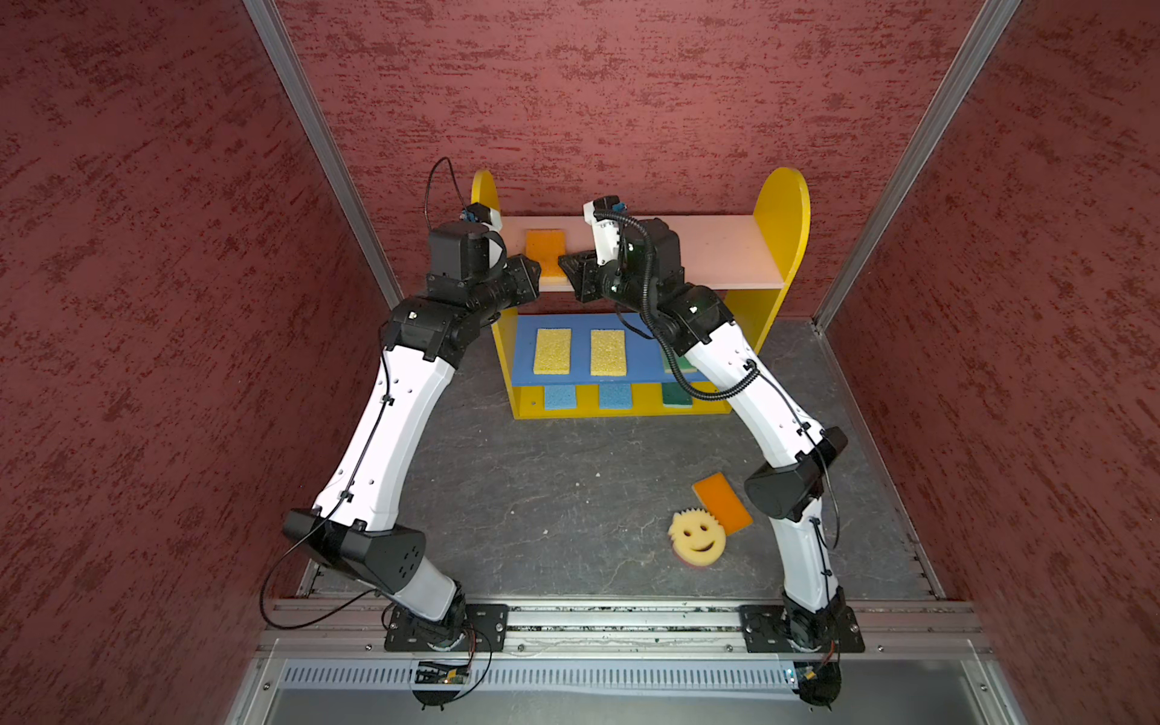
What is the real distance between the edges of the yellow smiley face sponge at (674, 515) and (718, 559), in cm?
10.8
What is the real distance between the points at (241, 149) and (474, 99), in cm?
39.3
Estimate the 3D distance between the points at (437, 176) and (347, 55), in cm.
24.1
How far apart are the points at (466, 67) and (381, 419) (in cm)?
68.4
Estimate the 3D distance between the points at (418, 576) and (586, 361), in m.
0.518
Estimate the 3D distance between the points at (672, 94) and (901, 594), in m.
1.013
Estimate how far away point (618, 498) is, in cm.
90.7
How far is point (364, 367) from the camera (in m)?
1.077
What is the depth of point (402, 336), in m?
0.466
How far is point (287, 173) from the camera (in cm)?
80.5
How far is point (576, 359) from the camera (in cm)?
95.0
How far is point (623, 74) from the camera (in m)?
0.790
